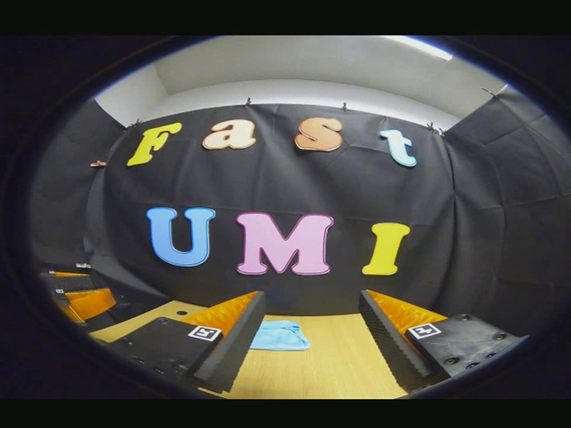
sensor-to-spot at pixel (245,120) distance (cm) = 74.9
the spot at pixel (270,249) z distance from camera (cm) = 68.2
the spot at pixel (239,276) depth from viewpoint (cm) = 70.1
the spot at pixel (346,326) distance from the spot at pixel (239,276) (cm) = 53.2
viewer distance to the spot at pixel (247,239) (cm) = 68.3
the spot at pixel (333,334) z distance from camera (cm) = 55.0
